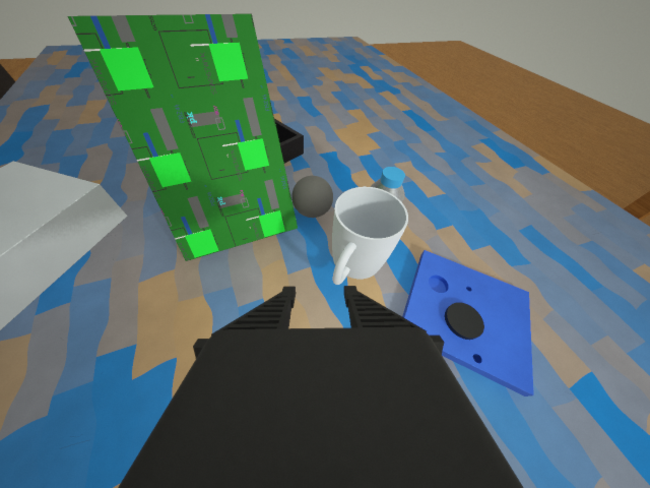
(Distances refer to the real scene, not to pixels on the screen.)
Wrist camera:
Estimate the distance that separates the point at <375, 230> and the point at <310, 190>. 113 millimeters.
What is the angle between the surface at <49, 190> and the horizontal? 0 degrees.
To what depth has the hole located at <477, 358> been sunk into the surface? 12 millimeters.
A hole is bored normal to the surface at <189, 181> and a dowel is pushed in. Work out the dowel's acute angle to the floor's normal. 61 degrees.
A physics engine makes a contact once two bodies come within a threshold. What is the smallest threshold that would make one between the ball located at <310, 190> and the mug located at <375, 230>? 41 millimeters.
